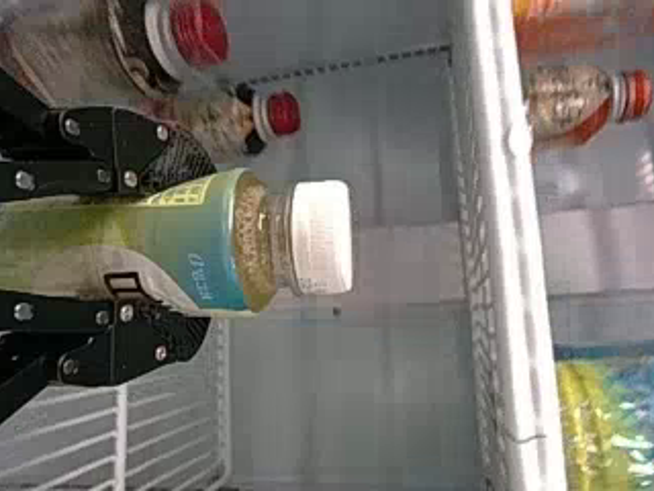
Q1. how far away is the point at (191, 240) from the camera in this shot
A1. 14 cm

Q2. I need to know which is nearer the camera, the point at (137, 430) or the bottle at pixel (209, 242).
A2. The bottle at pixel (209, 242)

Q3. Verify: the point at (450, 451) has smaller depth from the camera than the point at (154, 221).
A3. Nope

Q4. the point at (307, 436) or the point at (250, 264) nearer to camera
A4. The point at (250, 264)

Q5. what is distance of the point at (426, 136) to the camera
A5. 50 cm

Q6. The point at (426, 136) and the bottle at pixel (209, 242): distance?
A6. 41 cm

